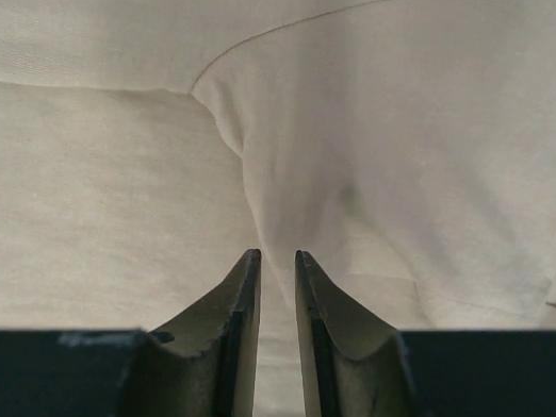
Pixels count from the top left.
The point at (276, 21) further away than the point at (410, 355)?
Yes

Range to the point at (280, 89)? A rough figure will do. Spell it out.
One hundred sixty-one millimetres

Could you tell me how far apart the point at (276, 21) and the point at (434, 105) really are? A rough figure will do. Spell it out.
Seventy-three millimetres

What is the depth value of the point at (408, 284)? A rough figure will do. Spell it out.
Two hundred seven millimetres

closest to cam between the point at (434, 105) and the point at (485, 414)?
The point at (485, 414)

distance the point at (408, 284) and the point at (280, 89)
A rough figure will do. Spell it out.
One hundred fifteen millimetres

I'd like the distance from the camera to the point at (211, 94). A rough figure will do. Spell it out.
One hundred fifty-nine millimetres

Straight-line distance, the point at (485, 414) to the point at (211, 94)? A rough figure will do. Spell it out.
One hundred forty-seven millimetres

